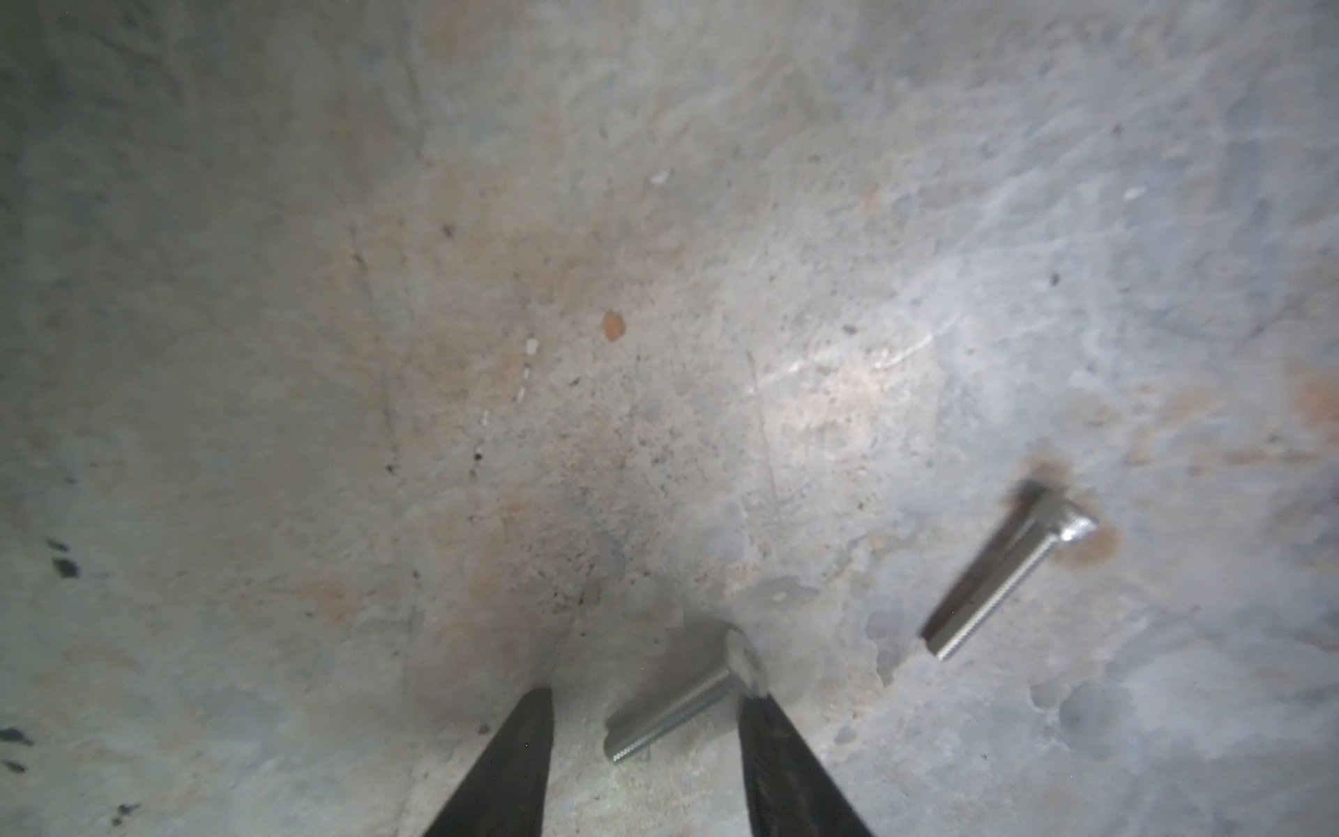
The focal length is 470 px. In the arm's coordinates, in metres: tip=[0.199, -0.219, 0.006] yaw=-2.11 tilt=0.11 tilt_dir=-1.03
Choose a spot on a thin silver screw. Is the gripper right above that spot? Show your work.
Thin silver screw: at (678, 706)
Spot straight below the gripper: (649, 708)
Error right in the picture ≈ 0.005 m
Error up in the picture ≈ 0.001 m
Picture right, in the arm's axes = (cos(yaw), sin(yaw)) = (cos(-2.11), sin(-2.11)) = (-0.513, -0.858)
Picture up, in the arm's axes = (-sin(yaw), cos(yaw)) = (0.858, -0.513)
Move = error right × picture right + error up × picture up = 0.005 × (-0.513, -0.858) + 0.001 × (0.858, -0.513) = (-0.002, -0.005) m
New position = tip + move = (0.199, -0.219) + (-0.002, -0.005) = (0.197, -0.224) m
Length of the move = √((-0.002)² + (-0.005)²) = 0.005 m
Lined up (within 0.02 m)? 0.005 < 0.02, so yes
